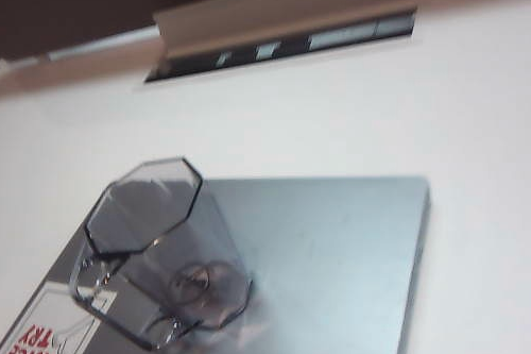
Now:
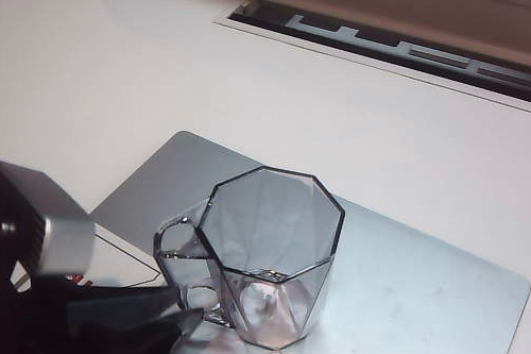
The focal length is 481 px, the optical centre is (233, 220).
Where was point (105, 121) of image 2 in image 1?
[57, 203]
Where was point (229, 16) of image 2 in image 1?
[145, 82]
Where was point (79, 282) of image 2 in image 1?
[42, 333]
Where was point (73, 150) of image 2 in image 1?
[34, 235]
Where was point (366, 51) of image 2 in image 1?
[261, 59]
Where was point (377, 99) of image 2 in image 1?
[276, 91]
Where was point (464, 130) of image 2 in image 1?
[354, 83]
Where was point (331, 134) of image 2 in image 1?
[242, 134]
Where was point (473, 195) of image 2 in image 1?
[371, 131]
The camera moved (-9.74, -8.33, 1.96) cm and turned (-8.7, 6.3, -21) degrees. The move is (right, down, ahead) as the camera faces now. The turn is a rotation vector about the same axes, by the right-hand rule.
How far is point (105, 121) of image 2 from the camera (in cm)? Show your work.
In image 1: (57, 203)
Lens distortion: small
Without the rotation = (57, 203) rotated by (8.7, -6.3, 21) degrees = (23, 50)
Shift in x = 23 − 105 = -82 px
Pixels from centre = 23 − 233 = -210 px
Depth = (focal length × move right − pixels from centre × move ahead) / shift = (481 × (-9.74) − (-210) × 1.96) / (-82) = (-4684.94 − (-411.6)) / (-82) = -4273.34 / (-82) = 52.1 cm
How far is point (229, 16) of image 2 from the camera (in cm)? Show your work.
In image 1: (145, 82)
Lens distortion: small
Without the rotation = (145, 82) rotated by (8.7, -6.3, 21) degrees = (158, -39)
Shift in x = 158 − 229 = -71 px
Pixels from centre = 158 − 233 = -75 px
Depth = (focal length × move right − pixels from centre × move ahead) / shift = (481 × (-9.74) − (-75) × 1.96) / (-71) = (-4684.94 − (-147)) / (-71) = -4537.94 / (-71) = 63.9 cm
